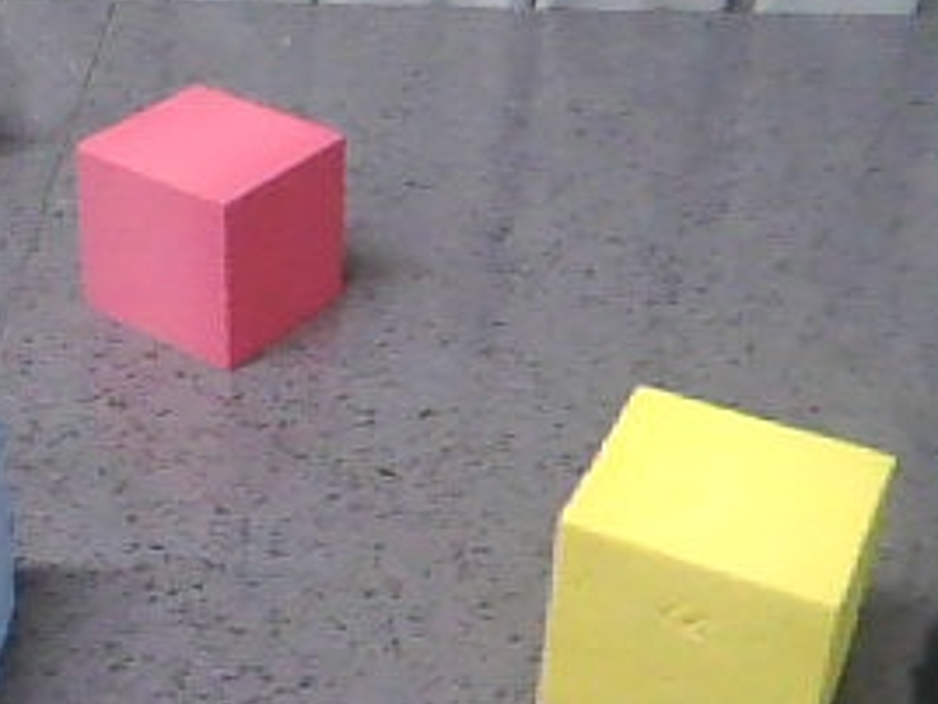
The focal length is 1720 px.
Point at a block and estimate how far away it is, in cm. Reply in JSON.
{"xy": [719, 530], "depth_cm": 37.7}
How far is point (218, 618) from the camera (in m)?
0.439
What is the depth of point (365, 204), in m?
0.627
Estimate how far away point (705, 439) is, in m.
0.404
